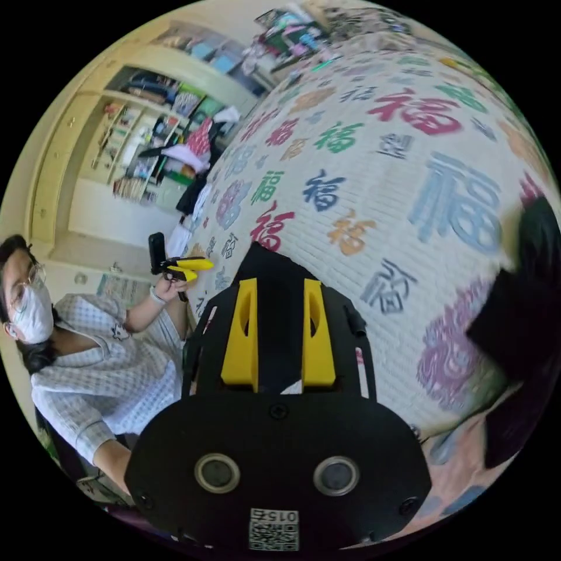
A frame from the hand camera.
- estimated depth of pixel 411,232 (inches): 7
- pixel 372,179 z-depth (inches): 9
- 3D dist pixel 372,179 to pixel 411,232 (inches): 5
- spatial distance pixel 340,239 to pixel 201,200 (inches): 29
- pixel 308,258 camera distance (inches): 11
